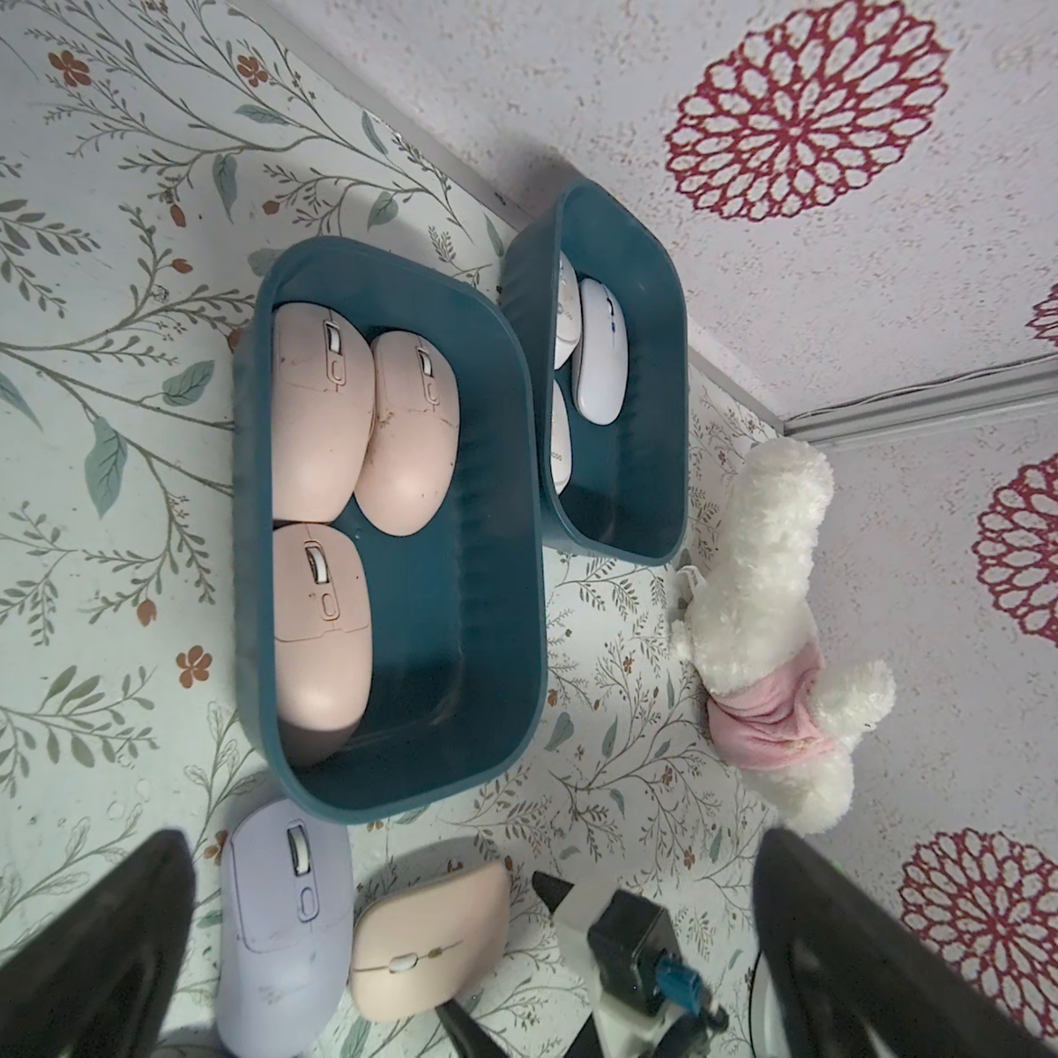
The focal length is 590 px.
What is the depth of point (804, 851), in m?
0.084
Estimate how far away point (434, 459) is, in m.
0.341
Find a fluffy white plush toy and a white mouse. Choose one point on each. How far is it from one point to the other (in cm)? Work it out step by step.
Fluffy white plush toy: at (796, 711), depth ≈ 46.7 cm
White mouse: at (602, 358), depth ≈ 47.7 cm
Offset in the image plane ≈ 30.5 cm
Depth offset = 47.7 - 46.7 = 1.0 cm
Distance = √(offset in the image plane² + depth offset²) = √(30.5² + 1.0²) = 30.5 cm
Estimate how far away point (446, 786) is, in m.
0.285
